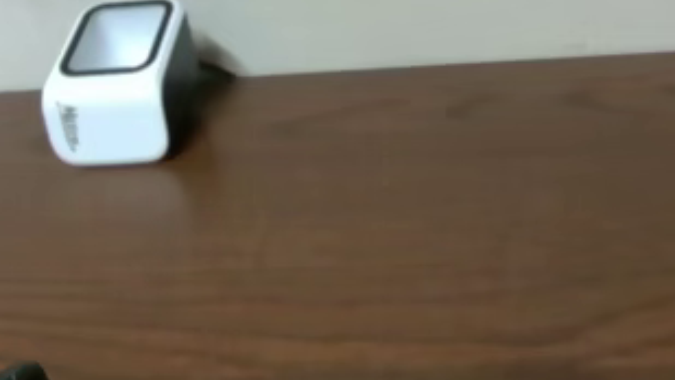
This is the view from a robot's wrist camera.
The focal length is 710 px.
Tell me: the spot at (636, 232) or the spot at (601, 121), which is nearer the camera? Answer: spot at (636, 232)
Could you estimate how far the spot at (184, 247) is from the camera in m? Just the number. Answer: 0.426
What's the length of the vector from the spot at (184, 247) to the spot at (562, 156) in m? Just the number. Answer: 0.242
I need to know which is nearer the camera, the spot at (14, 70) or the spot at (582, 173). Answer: spot at (582, 173)
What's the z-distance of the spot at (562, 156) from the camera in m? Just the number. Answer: 0.449
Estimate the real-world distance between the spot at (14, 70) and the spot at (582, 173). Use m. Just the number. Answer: 0.513
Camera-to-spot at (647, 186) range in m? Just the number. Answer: 0.407
